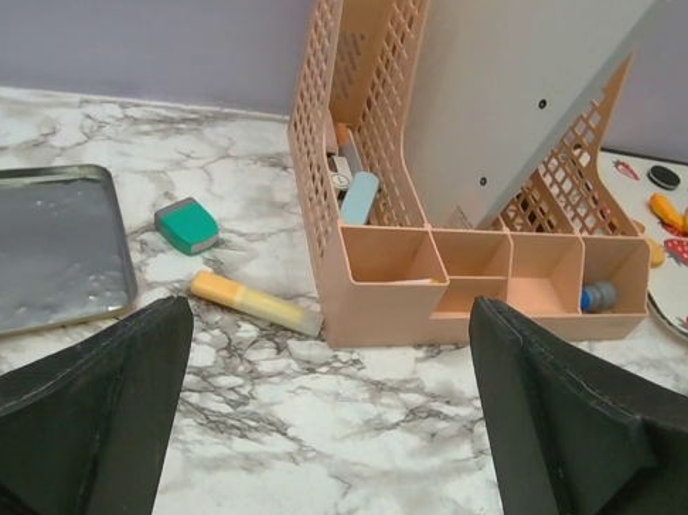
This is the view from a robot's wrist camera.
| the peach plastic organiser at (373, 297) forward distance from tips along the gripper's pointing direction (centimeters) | 16.8 |
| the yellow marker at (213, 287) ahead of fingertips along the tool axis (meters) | 0.195 |
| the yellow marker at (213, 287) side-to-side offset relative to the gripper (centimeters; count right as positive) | -11.5 |
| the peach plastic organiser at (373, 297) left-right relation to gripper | right |
